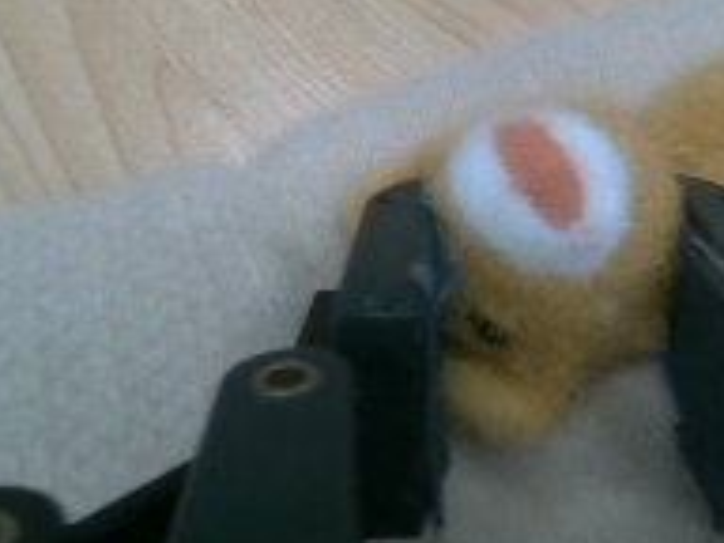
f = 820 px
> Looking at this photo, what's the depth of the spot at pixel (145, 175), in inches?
5
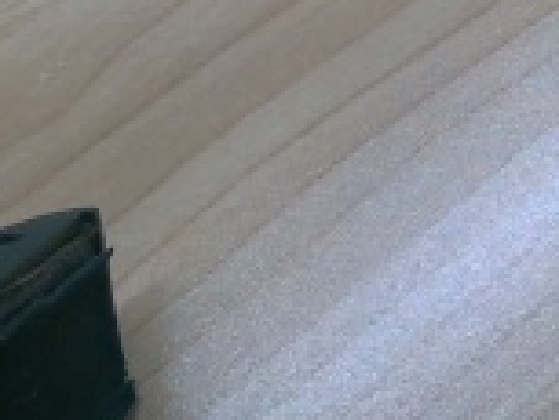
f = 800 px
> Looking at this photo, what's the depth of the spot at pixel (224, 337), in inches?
4
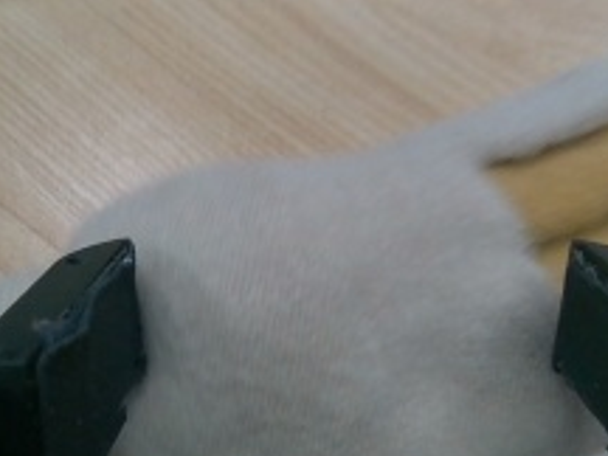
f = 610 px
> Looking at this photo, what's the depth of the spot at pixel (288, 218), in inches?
4
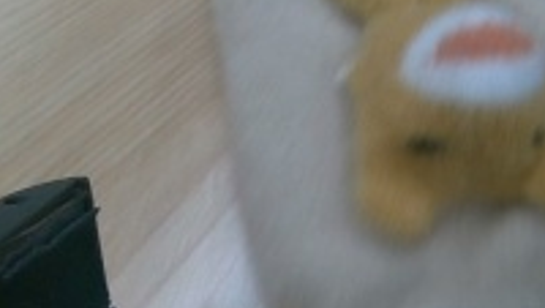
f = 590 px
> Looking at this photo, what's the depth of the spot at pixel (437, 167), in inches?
5
